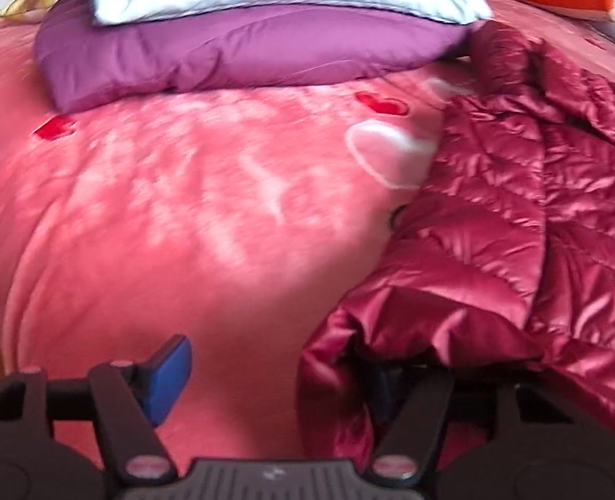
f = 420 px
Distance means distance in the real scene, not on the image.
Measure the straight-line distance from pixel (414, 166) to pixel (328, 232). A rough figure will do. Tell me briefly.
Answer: Estimated: 10 centimetres.
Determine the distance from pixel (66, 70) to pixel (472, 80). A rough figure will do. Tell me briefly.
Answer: About 41 centimetres, straight-line.
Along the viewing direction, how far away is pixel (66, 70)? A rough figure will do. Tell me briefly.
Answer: 28 centimetres or so.
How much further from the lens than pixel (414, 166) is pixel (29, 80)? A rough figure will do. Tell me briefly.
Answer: I'd say 9 centimetres.
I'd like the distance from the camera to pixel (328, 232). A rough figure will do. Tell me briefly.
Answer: I'd say 22 centimetres.
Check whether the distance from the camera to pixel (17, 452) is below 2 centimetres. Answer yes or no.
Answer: no
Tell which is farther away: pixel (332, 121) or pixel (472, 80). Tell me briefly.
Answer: I'd go with pixel (472, 80).
